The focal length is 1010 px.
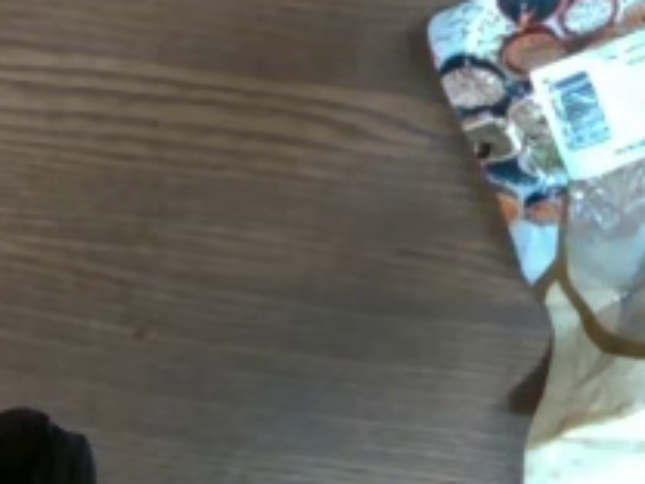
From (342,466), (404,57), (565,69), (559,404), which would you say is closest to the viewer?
(565,69)

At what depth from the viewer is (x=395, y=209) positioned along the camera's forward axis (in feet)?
1.213

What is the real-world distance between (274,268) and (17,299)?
93mm

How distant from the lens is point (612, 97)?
300 millimetres

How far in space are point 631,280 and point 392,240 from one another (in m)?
0.087

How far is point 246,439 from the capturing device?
1.296 feet

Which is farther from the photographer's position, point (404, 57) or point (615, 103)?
point (404, 57)

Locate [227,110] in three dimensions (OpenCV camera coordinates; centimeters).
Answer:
(-3.2, -4.8, 37.5)

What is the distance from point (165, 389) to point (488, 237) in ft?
0.425

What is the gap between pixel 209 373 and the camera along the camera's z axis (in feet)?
1.290

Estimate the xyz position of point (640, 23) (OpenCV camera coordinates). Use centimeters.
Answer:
(9.9, -6.8, 30.3)

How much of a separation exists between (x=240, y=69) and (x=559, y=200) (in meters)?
0.126

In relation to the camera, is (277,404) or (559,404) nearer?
(559,404)

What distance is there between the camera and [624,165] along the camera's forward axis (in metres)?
0.308

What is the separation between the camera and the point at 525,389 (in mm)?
373

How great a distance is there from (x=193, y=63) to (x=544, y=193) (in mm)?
137

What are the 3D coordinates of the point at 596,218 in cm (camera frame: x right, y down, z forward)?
(9.0, -0.7, 32.6)

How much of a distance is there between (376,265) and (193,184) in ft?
0.234

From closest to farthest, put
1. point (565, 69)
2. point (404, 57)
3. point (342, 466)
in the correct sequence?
point (565, 69)
point (404, 57)
point (342, 466)

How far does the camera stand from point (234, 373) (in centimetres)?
39.1

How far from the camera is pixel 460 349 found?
1.229 feet

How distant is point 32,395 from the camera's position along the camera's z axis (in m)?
0.406
